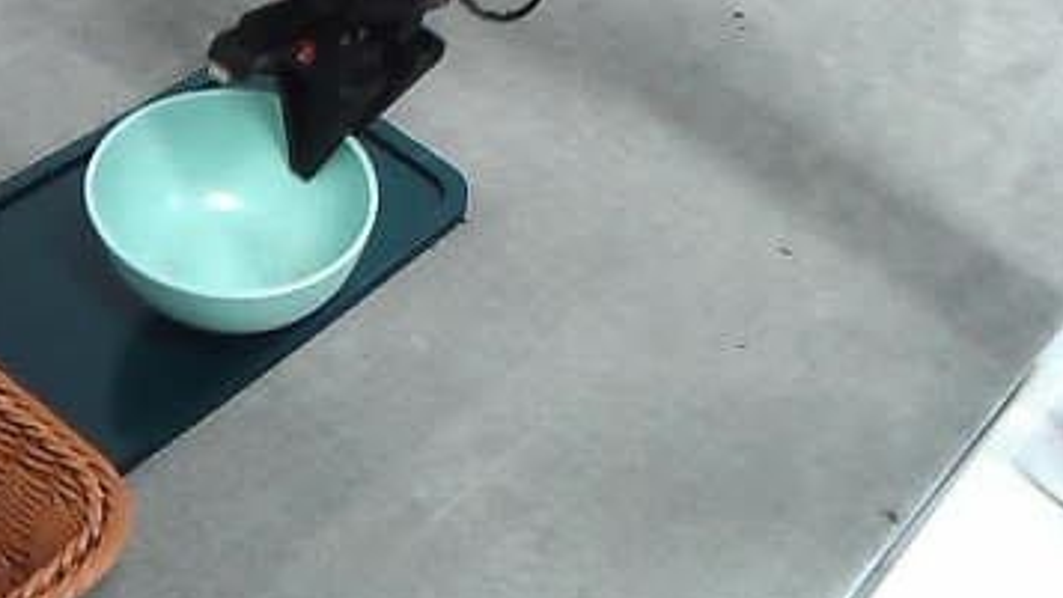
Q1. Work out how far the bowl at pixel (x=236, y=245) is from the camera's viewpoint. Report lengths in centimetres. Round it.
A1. approx. 63 cm

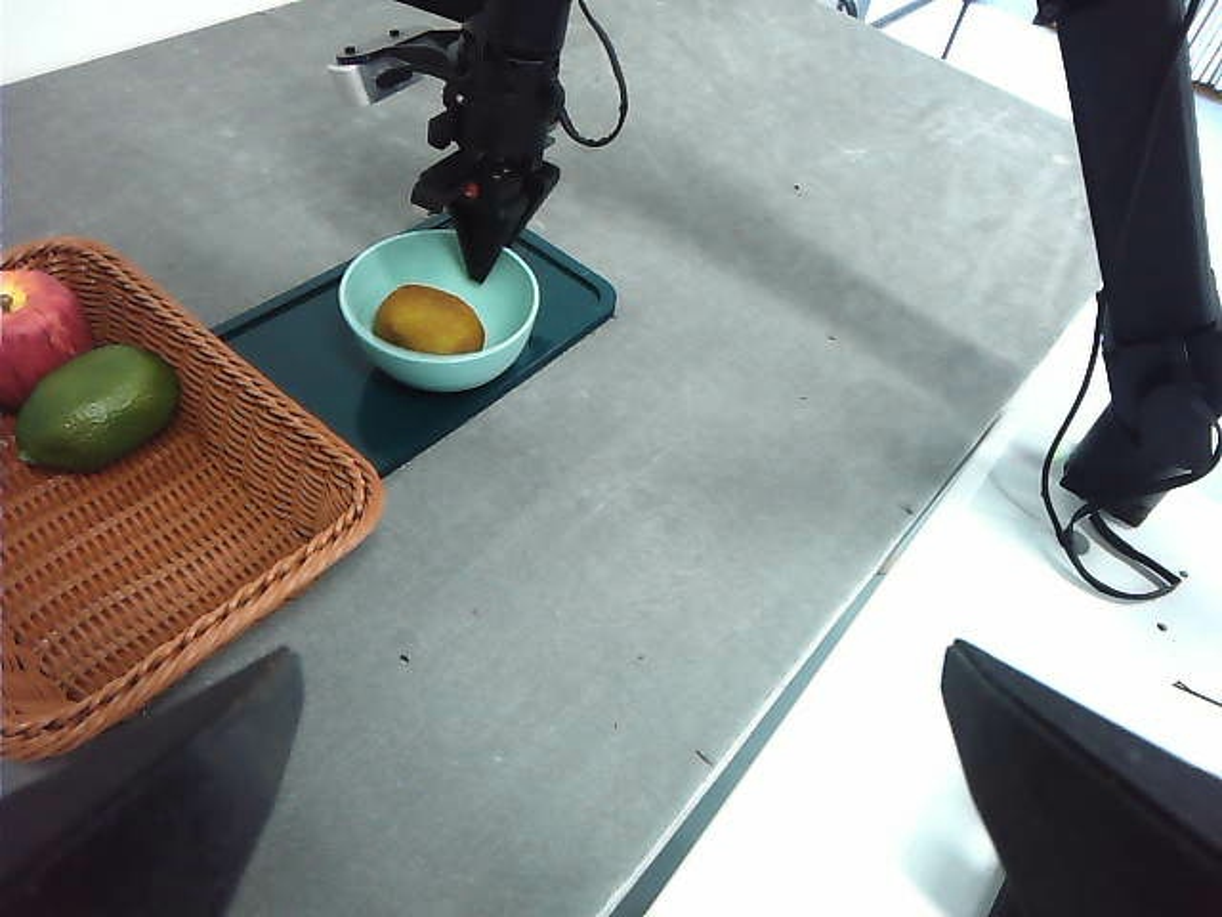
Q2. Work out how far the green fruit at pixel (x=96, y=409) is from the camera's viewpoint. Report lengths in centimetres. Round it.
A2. approx. 45 cm

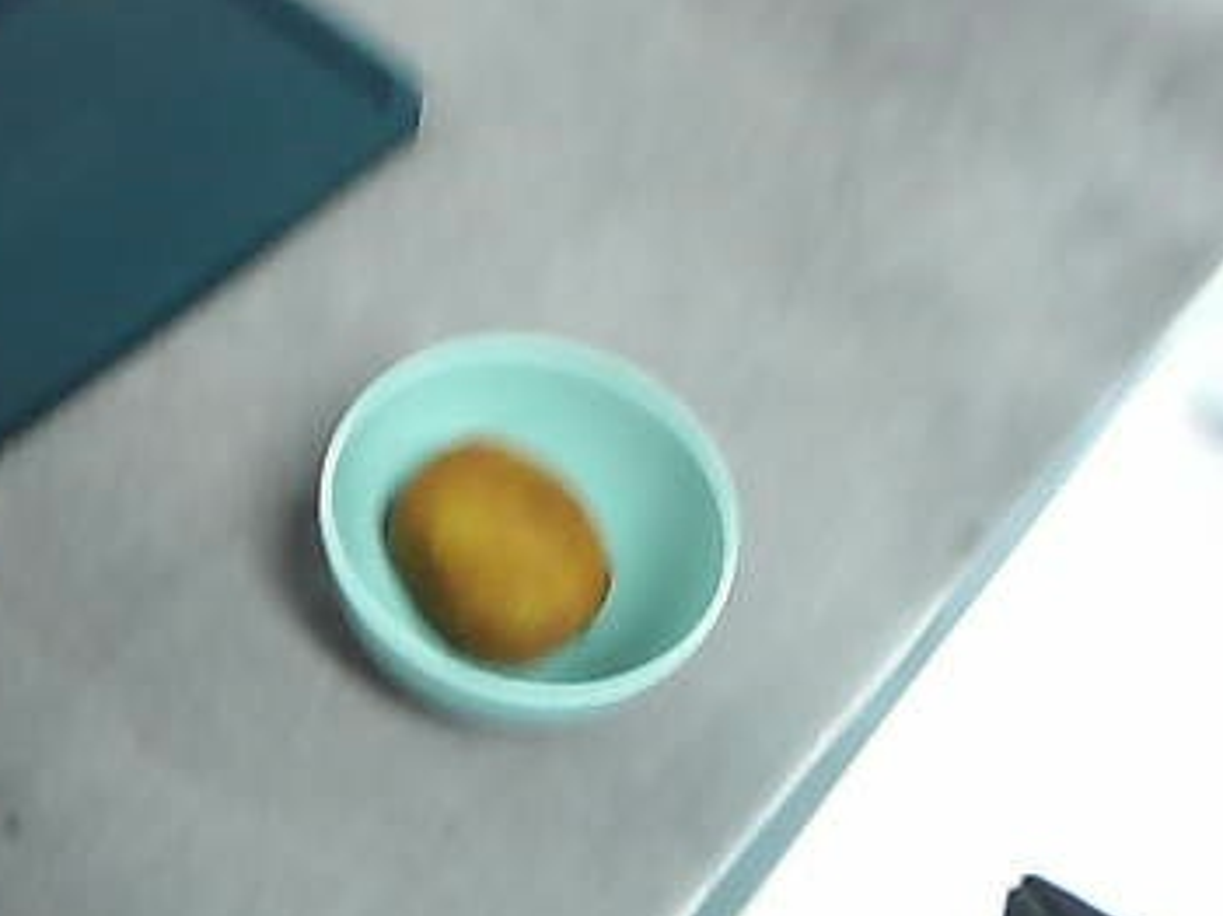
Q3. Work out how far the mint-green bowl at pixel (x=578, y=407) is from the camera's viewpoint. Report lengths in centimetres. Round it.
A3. approx. 50 cm

